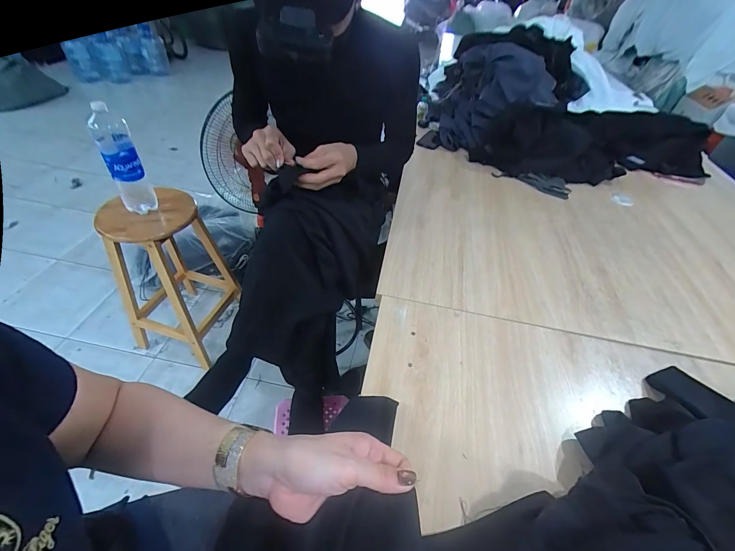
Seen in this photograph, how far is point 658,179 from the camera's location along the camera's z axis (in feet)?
3.689

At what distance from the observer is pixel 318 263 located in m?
0.696

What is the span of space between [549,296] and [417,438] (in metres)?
0.419

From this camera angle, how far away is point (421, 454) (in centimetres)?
46.4

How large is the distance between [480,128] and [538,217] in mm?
436

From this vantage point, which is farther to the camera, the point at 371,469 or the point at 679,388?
the point at 679,388

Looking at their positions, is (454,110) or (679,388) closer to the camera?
(679,388)

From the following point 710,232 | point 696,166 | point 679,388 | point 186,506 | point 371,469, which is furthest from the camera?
point 696,166

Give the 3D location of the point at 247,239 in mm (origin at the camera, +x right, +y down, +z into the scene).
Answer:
(-587, -178, 1615)

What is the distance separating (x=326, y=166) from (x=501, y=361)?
49.0cm

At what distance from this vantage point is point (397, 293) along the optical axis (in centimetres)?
68.0

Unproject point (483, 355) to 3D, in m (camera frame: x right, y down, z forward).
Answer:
(0.205, 0.141, 0.589)

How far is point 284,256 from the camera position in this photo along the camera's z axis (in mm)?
709

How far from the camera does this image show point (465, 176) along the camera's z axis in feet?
3.360

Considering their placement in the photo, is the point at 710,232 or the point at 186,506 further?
the point at 710,232

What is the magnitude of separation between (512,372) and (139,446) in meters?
0.528

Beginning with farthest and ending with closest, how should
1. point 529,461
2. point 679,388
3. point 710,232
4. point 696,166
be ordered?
point 696,166
point 710,232
point 679,388
point 529,461

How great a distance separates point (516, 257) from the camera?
79.4cm

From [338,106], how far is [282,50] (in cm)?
28.8

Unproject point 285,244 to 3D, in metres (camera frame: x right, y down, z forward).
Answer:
(-0.173, -0.065, 0.696)

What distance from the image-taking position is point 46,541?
0.185m

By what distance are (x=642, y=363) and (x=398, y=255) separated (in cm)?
50.3

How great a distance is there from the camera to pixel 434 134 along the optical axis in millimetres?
1256
